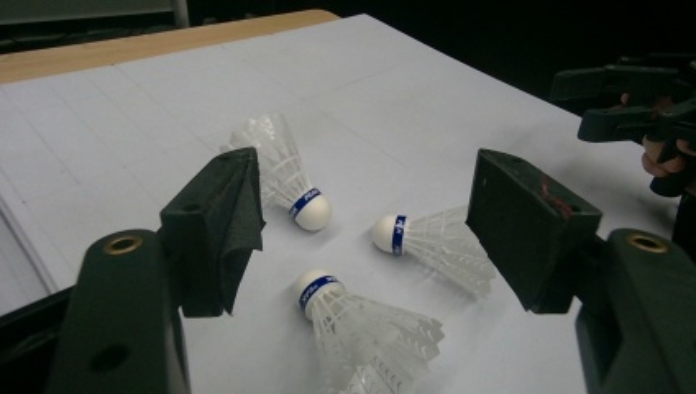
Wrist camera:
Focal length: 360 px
**Where along the depth axis is pixel (498, 361), counting from the camera, in centimetres? Number only.**
20.1

**Could you figure out which of pixel (169, 40) and pixel (105, 209) is farther away?**
pixel (169, 40)

**i need the depth for pixel (478, 82)
Use centimetres. Number only.**
48.2

